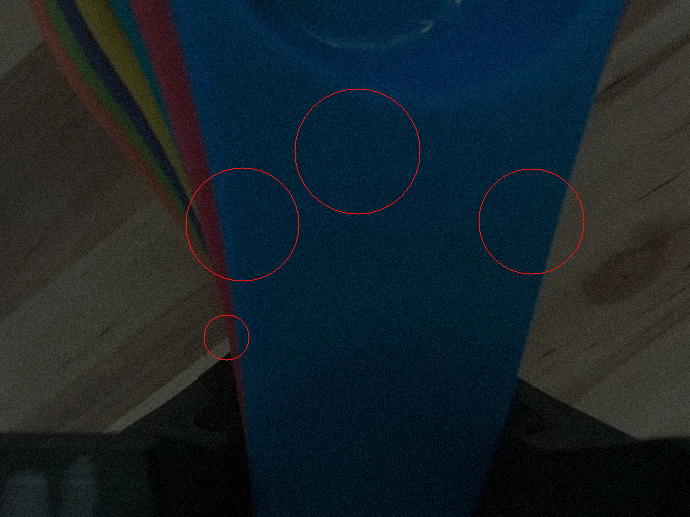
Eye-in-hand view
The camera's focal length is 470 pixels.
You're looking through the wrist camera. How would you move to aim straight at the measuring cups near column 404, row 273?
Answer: 0.000 m to the right, 0.037 m up
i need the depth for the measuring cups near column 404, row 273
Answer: Roughly 0.050 m
